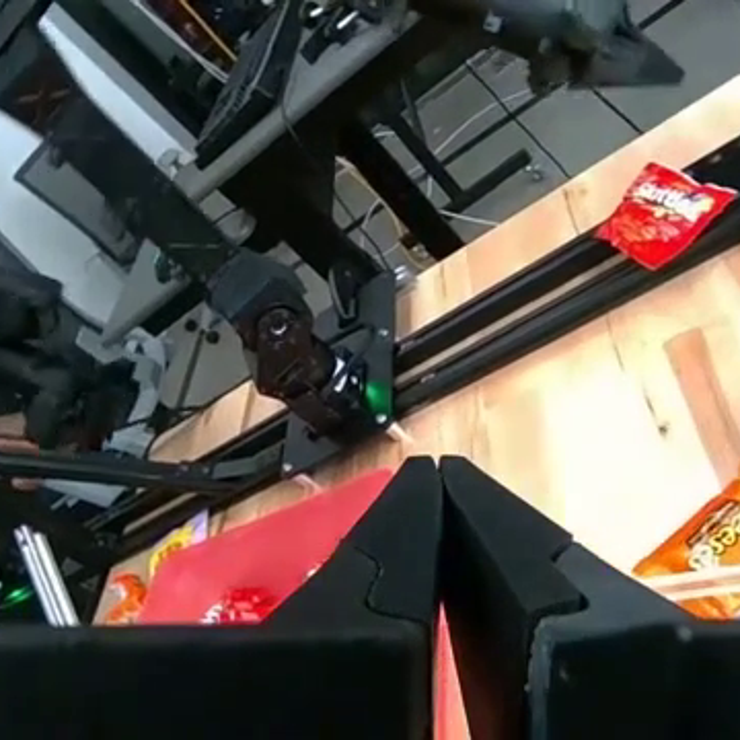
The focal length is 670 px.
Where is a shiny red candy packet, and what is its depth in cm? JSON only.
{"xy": [671, 206], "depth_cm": 45.9}
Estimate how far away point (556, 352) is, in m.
0.49
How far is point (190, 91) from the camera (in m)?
3.67
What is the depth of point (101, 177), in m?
0.44
